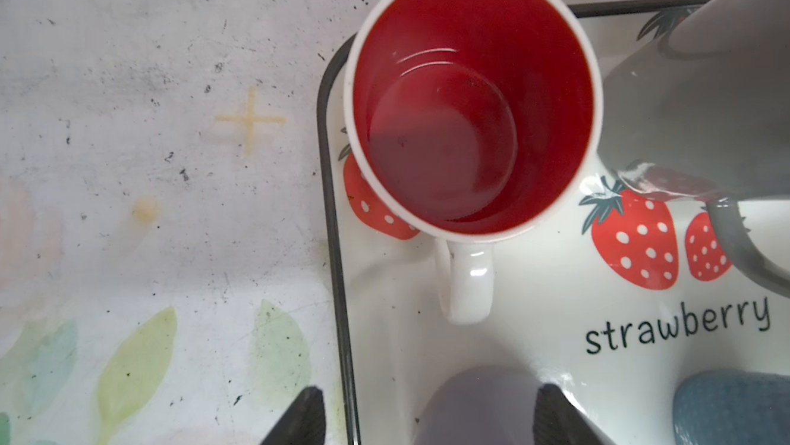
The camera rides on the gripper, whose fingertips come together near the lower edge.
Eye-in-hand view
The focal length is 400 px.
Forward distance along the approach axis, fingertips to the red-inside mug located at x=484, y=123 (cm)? Around 13.4 centimeters.
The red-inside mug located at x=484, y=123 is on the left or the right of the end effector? Right.
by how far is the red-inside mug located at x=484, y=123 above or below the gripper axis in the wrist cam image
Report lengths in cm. Up 2.2 centimeters.
